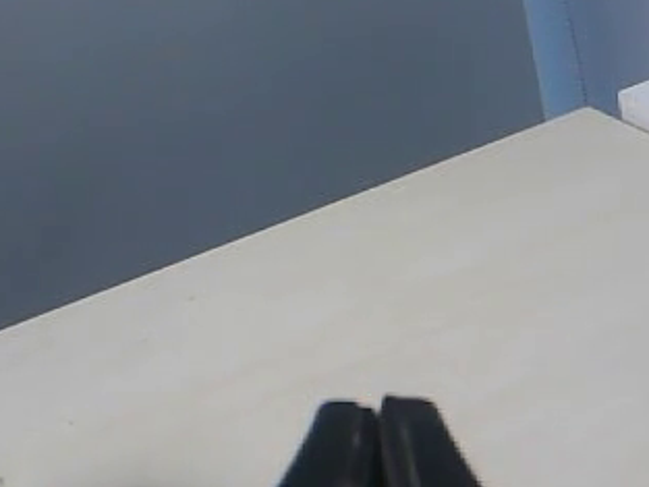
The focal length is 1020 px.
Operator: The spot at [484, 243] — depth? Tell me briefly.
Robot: 602 millimeters, roughly.
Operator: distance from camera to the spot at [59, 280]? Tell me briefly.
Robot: About 926 millimeters.
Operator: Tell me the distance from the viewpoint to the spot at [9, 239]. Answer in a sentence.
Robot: Its depth is about 901 millimeters.
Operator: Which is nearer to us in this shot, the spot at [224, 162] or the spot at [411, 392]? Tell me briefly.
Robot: Going with the spot at [411, 392].
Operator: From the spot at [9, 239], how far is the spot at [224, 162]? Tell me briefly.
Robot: Just about 196 millimeters.
